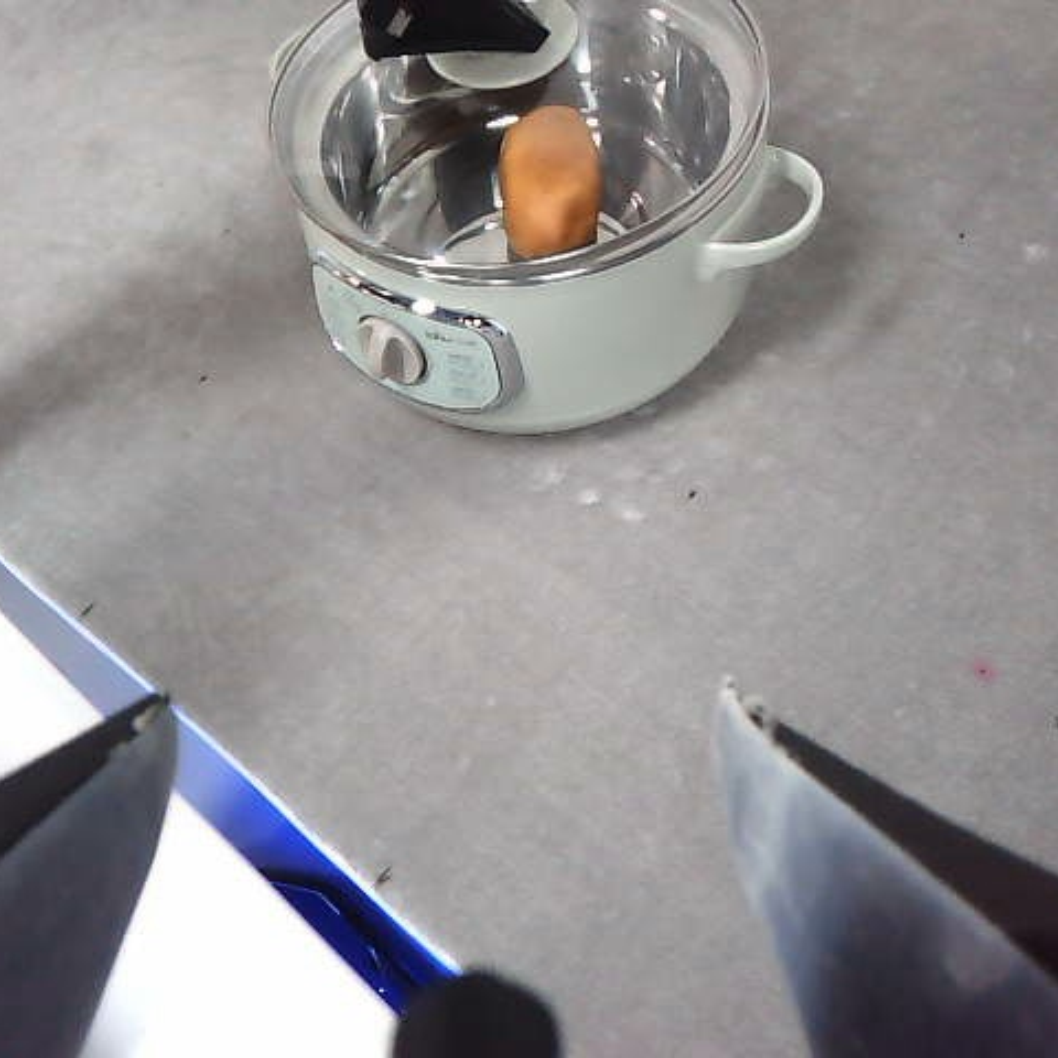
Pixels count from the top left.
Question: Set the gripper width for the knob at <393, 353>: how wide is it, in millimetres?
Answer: 29 mm

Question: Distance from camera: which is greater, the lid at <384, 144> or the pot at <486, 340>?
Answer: The lid

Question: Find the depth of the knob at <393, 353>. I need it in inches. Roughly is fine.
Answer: 19 in

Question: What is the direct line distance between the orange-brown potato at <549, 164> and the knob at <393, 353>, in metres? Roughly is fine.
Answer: 0.13 m

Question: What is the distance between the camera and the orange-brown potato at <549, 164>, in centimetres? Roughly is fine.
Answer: 51 cm

